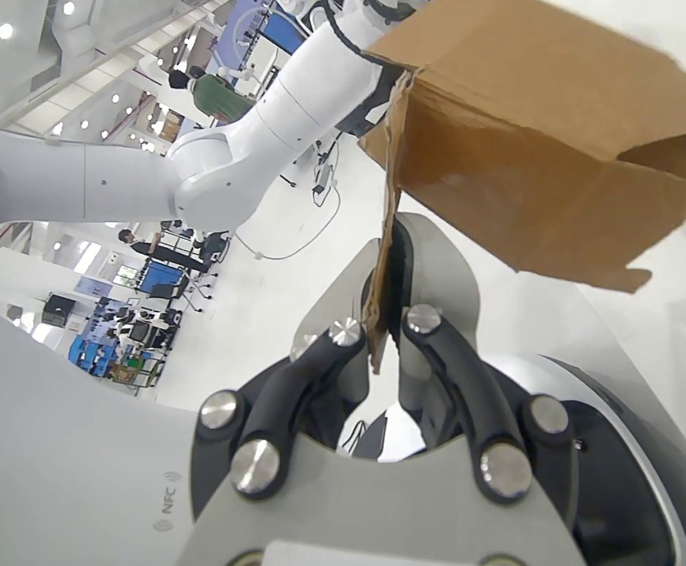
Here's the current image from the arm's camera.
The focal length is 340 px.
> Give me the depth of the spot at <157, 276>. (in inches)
The depth is 180.7 in.
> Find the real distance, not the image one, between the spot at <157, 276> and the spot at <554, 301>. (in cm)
Just about 497.2 cm.
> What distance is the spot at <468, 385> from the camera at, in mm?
It's roughly 73 mm from the lens.
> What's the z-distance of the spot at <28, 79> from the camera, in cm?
Roughly 446.2 cm from the viewpoint.
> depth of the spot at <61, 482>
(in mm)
That's 230 mm.
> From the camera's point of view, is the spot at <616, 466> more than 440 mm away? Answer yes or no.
No.
